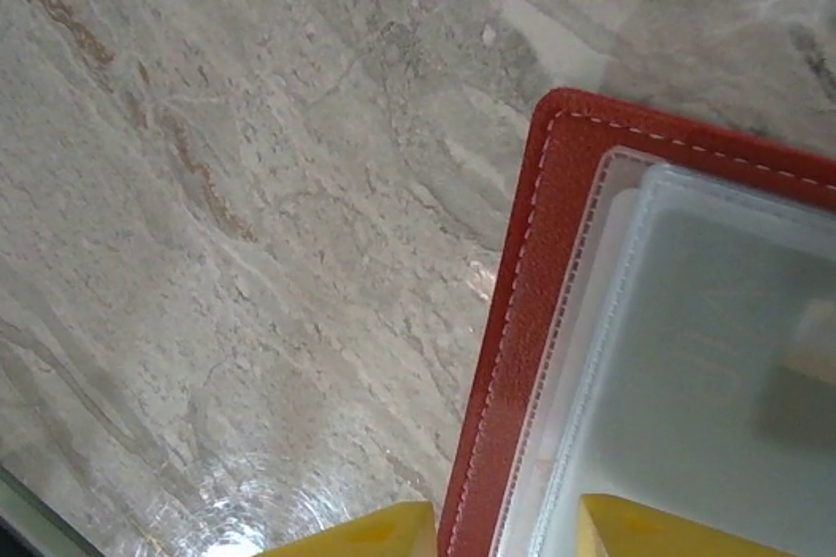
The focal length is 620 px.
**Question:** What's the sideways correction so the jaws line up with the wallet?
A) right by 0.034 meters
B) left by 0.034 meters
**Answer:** A)

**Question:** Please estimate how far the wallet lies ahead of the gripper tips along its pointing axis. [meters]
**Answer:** 0.007 meters

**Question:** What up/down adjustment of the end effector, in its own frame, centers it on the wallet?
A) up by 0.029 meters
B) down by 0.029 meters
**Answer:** A)

